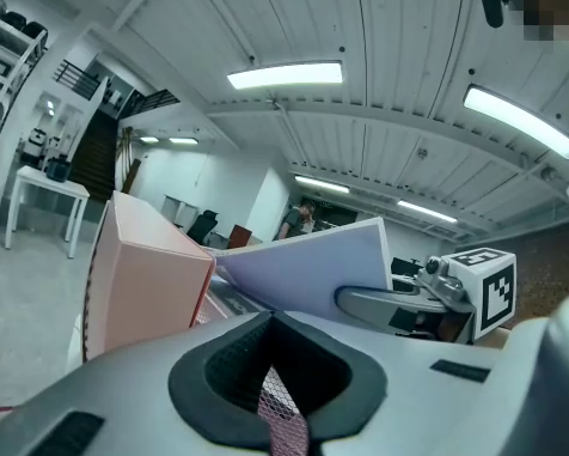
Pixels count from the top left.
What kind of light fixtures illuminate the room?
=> Bright rectangular ceiling lights.
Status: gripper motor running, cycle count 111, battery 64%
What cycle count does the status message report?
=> 111 cycles
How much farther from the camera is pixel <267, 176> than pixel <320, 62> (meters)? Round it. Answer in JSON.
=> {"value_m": 2.5}
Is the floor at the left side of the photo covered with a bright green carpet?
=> No, it isn't.
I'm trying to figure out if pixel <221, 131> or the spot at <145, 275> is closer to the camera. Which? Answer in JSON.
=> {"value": "spot at <145, 275>"}
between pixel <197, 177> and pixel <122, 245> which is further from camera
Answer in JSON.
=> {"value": "pixel <197, 177>"}
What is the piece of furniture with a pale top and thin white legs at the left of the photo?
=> It is a small white table.
